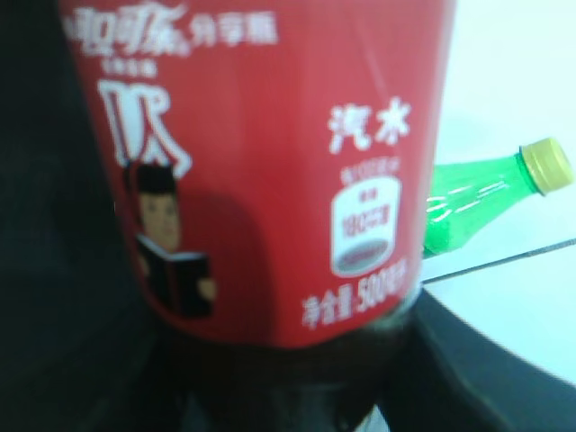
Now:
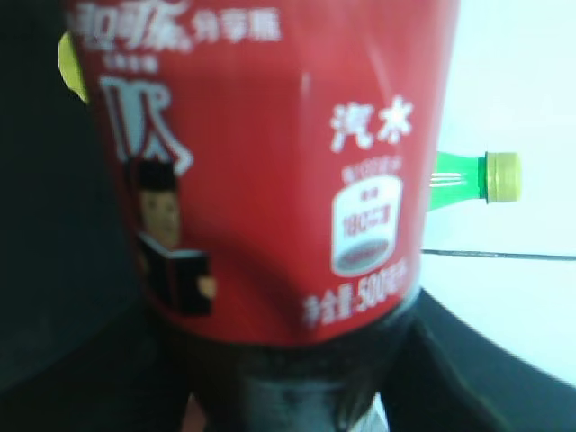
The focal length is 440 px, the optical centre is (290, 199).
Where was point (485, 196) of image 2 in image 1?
[537, 190]
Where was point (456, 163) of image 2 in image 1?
[494, 168]
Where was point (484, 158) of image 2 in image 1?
[520, 154]
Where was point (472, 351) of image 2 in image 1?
on the gripper
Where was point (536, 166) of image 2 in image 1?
out of view
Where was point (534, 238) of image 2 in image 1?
out of view
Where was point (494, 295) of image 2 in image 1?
out of view
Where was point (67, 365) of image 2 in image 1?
on the gripper
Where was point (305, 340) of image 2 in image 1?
moved
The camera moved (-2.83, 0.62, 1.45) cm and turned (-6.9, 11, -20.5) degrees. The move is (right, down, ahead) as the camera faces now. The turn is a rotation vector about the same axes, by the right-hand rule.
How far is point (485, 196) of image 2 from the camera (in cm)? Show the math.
In image 1: (537, 190)
Lens distortion: small
Corrected for the turn = (537, 190) rotated by (6.9, -11, 20.5) degrees = (435, 207)
Disparity in x = 435 − 485 = -50 px
Pixels from centre = 435 − 290 = 145 px
Depth = (focal length × move right − pixels from centre × move ahead) / disparity = (440 × (-2.83) − 145 × 1.45) / (-50) = (-1245.2 − 210.25) / (-50) = -1455.45 / (-50) = 29.1 cm
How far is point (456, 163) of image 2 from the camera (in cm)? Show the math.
In image 1: (494, 168)
Lens distortion: small
Corrected for the turn = (494, 168) rotated by (6.9, -11, 20.5) degrees = (408, 174)
Disparity in x = 408 − 456 = -48 px
Pixels from centre = 408 − 290 = 118 px
Depth = (focal length × move right − pixels from centre × move ahead) / disparity = (440 × (-2.83) − 118 × 1.45) / (-48) = (-1245.2 − 171.1) / (-48) = -1416.3 / (-48) = 29.5 cm
